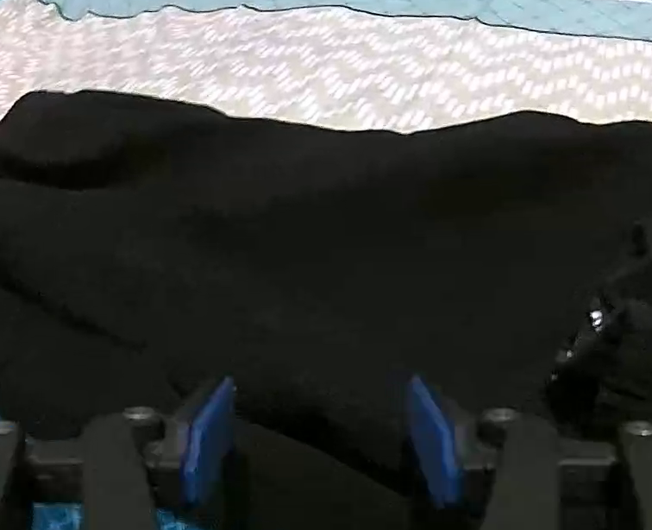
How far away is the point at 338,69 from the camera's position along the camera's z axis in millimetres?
469

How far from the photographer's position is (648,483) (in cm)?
7.1

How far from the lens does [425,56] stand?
0.464 meters

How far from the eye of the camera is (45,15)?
738 mm

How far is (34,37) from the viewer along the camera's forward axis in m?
0.705

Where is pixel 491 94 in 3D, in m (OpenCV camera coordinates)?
(0.111, -0.113, 0.412)

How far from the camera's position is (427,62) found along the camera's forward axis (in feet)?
1.504

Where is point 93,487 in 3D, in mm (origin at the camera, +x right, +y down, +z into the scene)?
(-29, 28, 73)

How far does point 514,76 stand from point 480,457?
1.269 ft

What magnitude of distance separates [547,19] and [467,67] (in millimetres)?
105

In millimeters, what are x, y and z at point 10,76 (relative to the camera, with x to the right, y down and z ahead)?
(-345, -203, 624)

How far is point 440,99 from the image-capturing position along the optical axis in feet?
1.364

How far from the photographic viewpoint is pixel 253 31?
0.557 meters

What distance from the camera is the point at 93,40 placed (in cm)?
64.5
